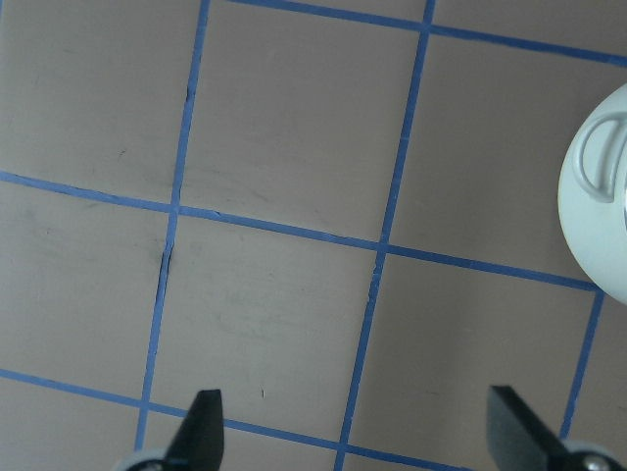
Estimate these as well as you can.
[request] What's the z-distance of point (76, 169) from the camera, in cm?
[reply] Close to 52.2cm.
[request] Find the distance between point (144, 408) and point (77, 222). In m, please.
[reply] roughly 0.234m
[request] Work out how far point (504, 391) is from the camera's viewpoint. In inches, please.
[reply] I'd say 5.5in.
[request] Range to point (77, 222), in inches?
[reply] That's 20.8in.
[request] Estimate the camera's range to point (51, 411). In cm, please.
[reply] Looks like 55.1cm.
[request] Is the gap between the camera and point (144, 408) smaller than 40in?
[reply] yes
